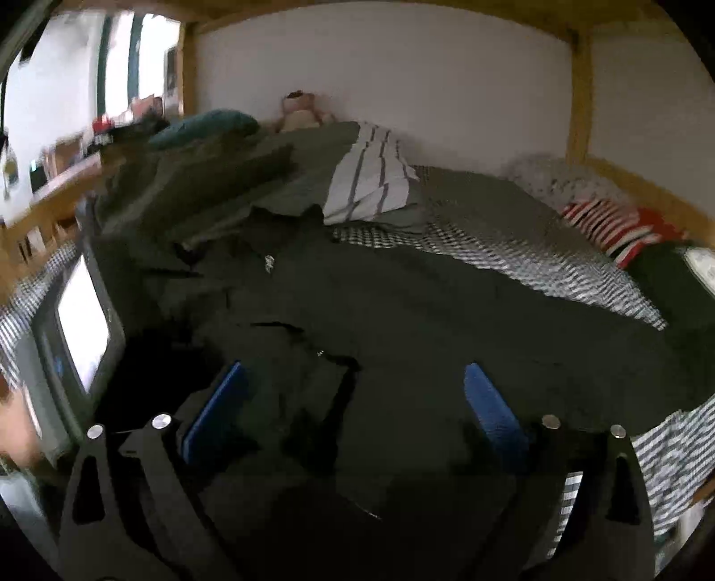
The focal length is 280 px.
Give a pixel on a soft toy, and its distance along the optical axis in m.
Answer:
(300, 112), 0.953 m

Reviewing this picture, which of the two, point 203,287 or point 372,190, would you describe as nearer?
point 203,287

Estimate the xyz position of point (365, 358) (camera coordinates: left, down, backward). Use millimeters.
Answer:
(-6, 57, -224)

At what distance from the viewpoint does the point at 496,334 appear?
0.776 feet

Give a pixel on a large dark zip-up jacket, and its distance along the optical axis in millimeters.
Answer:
(425,313), 260 millimeters

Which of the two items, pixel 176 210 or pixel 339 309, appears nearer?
pixel 339 309

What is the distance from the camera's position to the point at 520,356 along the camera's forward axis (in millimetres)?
214

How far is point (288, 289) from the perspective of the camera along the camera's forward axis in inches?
11.72

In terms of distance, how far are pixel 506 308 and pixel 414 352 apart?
0.399 ft

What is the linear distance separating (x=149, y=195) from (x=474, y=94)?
1.29m

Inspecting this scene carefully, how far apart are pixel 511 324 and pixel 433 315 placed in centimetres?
8.5

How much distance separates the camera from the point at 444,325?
0.25 m

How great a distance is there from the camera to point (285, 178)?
51.1cm

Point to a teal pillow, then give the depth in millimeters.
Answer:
(206, 125), 732 millimeters

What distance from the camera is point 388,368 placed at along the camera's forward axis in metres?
0.22

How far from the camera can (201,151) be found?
0.51 meters

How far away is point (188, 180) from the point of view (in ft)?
1.44

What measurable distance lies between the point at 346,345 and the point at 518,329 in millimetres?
172

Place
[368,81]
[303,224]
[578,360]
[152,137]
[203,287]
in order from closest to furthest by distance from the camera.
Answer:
[578,360] → [203,287] → [303,224] → [152,137] → [368,81]

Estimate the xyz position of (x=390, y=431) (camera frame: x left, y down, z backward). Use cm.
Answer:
(-2.2, 9.7, -17.0)
